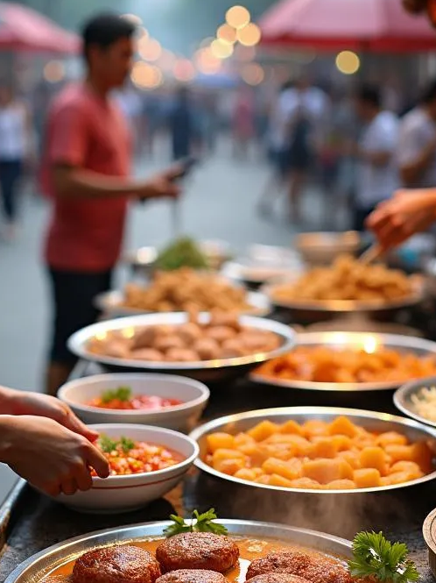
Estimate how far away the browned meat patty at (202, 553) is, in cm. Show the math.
Opposite edges: (155, 551), (239, 554)
True span ≈ 18.7 cm
Span in the image = √((239 − 155)² + (554 − 551)²) = 84 px
Focal length ≈ 980 px
Depth = focal length × true span / span in the image = 980 × 18.7 / 84 = 218.2 cm
